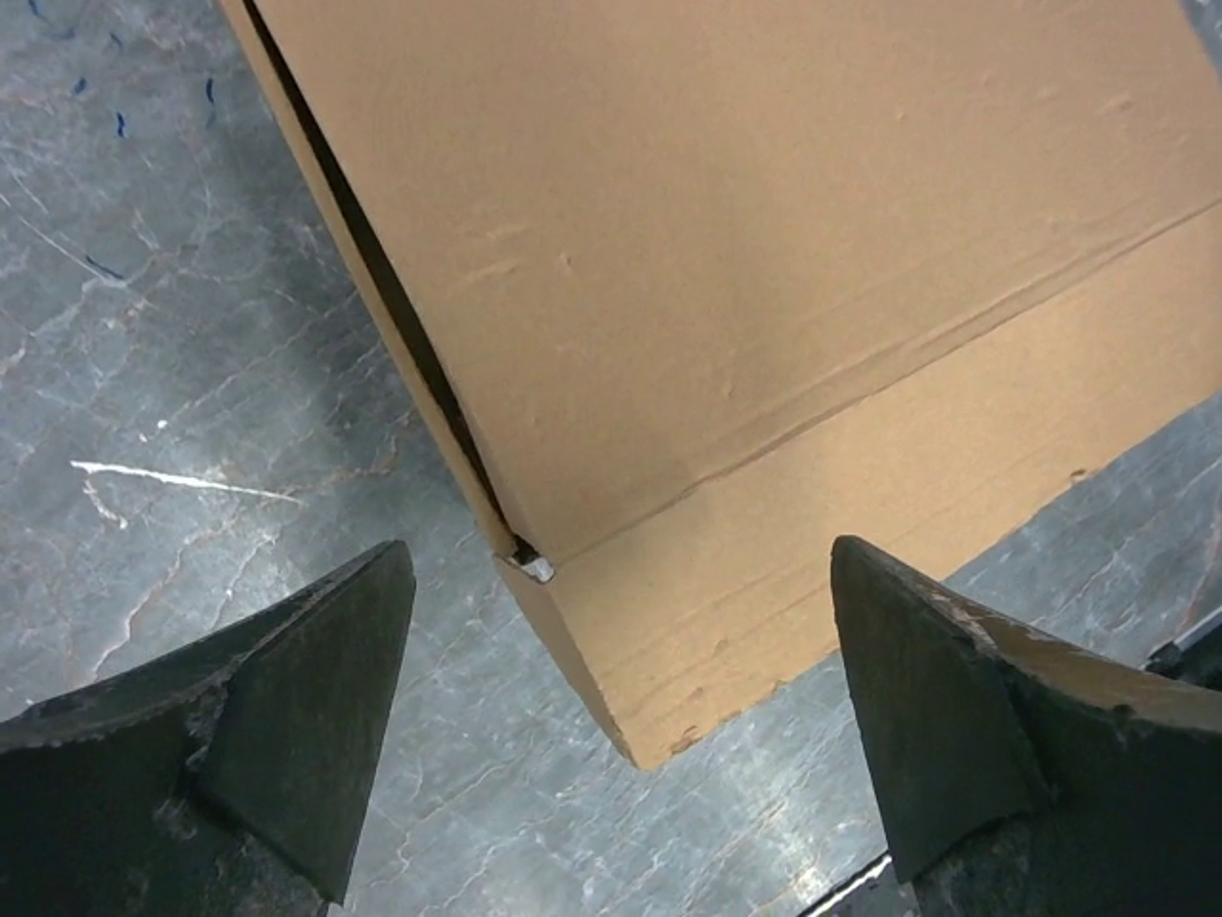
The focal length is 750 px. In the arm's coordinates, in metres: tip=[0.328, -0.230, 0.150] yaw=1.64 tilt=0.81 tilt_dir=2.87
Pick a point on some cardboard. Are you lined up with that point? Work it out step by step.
Cardboard: pixel (736, 285)
Going straight down, the gripper lands at: (581, 531)
Offset right in the picture ≈ 0.042 m
Offset up in the picture ≈ 0.056 m
Picture right, in the arm's axes = (cos(yaw), sin(yaw)) = (cos(1.64), sin(1.64)) = (-0.069, 0.998)
Picture up, in the arm's axes = (-sin(yaw), cos(yaw)) = (-0.998, -0.069)
Move = offset right · picture right + offset up · picture up = 0.042 · (-0.069, 0.998) + 0.056 · (-0.998, -0.069) = (-0.059, 0.038) m
Goal = tip + move = (0.328, -0.230) + (-0.059, 0.038) = (0.269, -0.192) m
Distance to move = √((-0.059)² + 0.038²) = 0.070 m
Lined up (within 0.02 m)? 0.070 ≥ 0.02, so no
